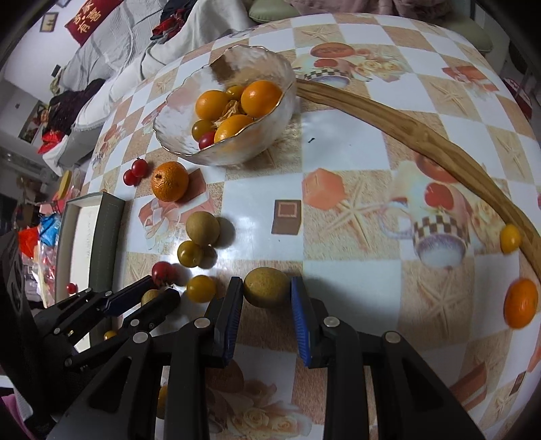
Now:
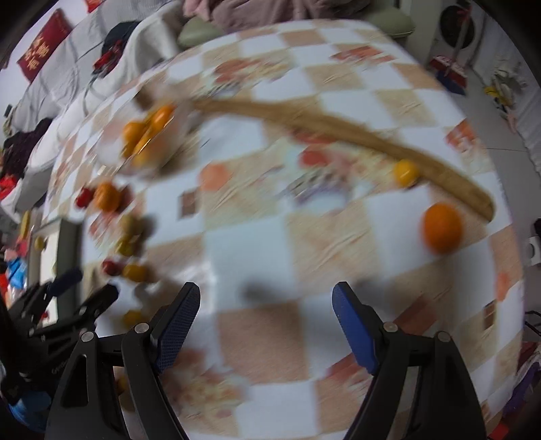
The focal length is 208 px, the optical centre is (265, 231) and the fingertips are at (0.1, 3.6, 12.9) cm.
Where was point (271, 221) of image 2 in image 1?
[389, 266]
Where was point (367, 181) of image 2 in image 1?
[478, 238]
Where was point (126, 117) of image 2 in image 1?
[200, 86]
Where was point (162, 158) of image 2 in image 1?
[255, 149]
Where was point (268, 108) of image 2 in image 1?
[392, 117]
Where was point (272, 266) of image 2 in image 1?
[380, 316]
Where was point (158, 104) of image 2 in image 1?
[242, 76]
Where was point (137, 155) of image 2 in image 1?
[229, 141]
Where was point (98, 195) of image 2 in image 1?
[158, 175]
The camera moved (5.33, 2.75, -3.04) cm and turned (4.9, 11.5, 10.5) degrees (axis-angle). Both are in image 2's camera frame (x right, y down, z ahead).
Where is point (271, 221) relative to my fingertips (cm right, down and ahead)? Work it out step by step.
Same point in image 1: (389, 266)
Lens distortion: too large to triangulate
Estimated depth ≈ 15.7 cm
Right of the camera = (x − centre x) × depth ÷ focal length = (271 − 265) × 15.7 ÷ 208 = 0.5 cm
Down from the camera = (y − centre y) × depth ÷ focal length = (221 − 231) × 15.7 ÷ 208 = -0.8 cm
From the fingertips = (right, down, depth) − fingertips = (0.5, -0.8, 15.7) − (0.1, 3.6, 12.9) = (0.4, -4.4, 2.8) cm
If I closed now, would that point be between the fingertips? no
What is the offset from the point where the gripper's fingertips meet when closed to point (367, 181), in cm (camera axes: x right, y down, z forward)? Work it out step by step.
Same point in image 1: (478, 238)
Lens distortion: too large to triangulate
Estimated depth ≈ 15.1 cm
Right of the camera ≈ 8.3 cm
Down from the camera ≈ -4.0 cm
From the fingertips = (right, down, depth) − fingertips = (8.3, -4.0, 15.1) − (0.1, 3.6, 12.9) = (8.2, -7.6, 2.2) cm
If I closed now, would that point be between the fingertips? no
